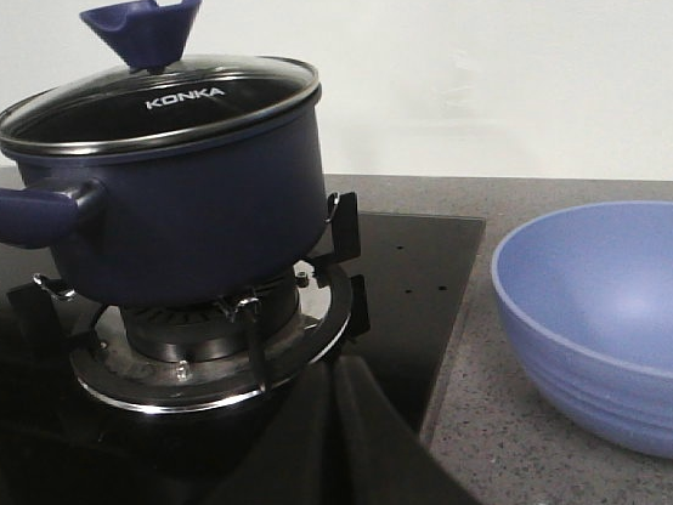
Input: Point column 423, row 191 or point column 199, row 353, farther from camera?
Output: Point column 423, row 191 is the more distant one.
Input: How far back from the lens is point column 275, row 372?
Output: About 32.6 cm from the camera.
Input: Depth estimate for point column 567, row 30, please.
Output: Depth: 50.0 cm.
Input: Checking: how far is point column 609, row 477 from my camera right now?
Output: Somewhere near 26.0 cm.
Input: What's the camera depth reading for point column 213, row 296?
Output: It's about 29.7 cm away.
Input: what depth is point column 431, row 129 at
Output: 57.7 cm, roughly.
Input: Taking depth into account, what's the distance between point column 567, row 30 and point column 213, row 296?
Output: 38.7 cm
